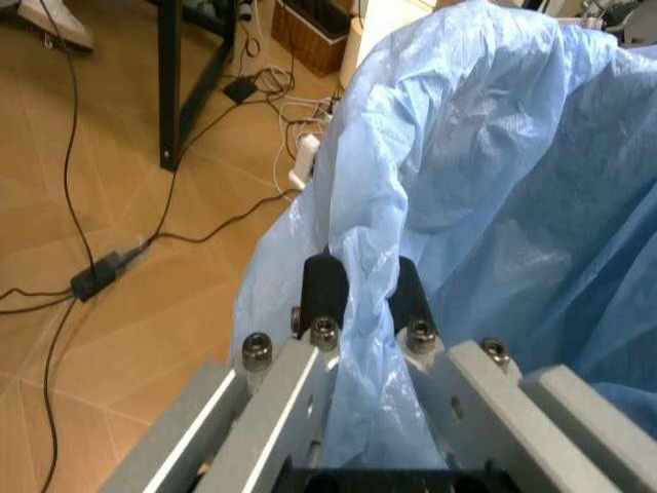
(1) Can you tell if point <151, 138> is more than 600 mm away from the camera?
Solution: yes
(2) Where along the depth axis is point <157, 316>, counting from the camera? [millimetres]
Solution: 944 mm
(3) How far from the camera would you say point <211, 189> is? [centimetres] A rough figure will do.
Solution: 125 cm
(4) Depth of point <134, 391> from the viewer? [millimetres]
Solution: 834 mm
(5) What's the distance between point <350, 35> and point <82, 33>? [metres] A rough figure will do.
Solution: 1.25 m
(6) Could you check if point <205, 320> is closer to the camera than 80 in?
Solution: yes
